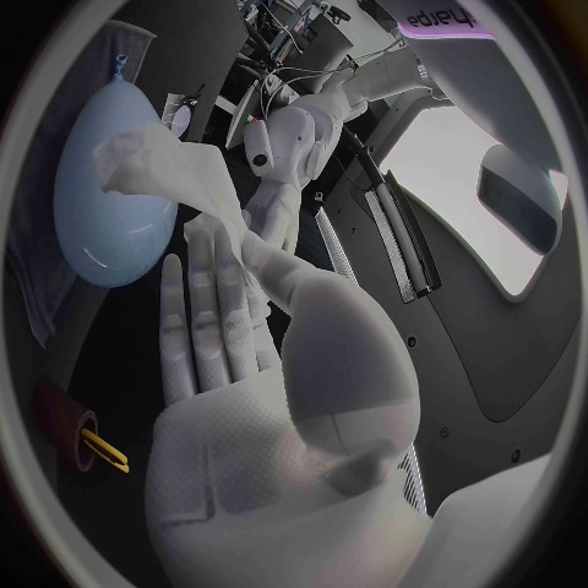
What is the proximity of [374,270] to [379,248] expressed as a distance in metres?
0.215

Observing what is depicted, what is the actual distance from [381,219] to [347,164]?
252.3cm

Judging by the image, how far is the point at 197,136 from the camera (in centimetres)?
43.5

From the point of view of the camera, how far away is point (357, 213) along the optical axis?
2.076 m

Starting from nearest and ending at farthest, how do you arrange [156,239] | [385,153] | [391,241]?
[156,239]
[391,241]
[385,153]

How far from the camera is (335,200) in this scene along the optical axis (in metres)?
2.582

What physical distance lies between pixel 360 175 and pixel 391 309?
1.662 metres

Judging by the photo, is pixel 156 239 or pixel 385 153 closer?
pixel 156 239

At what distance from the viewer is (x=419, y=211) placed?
4.014 feet

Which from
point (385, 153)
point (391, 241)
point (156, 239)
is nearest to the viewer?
point (156, 239)

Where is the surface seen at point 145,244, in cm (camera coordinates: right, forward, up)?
(-16.0, 13.6, 4.3)

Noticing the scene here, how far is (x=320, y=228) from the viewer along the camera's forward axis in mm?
2807

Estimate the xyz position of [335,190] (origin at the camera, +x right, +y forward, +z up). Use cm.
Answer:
(80.7, 262.8, 145.9)

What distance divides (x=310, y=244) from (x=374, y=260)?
905mm

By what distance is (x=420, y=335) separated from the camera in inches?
44.45

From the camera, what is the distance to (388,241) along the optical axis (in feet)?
1.603

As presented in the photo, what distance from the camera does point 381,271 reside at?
64.18 inches

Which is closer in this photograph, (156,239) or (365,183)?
(156,239)

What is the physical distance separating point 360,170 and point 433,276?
2.353m

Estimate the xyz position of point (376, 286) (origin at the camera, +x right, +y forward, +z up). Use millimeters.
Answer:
(964, 1664, 64)

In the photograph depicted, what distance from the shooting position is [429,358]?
39.98 inches

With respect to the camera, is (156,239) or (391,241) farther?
(391,241)

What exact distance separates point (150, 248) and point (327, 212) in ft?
9.624
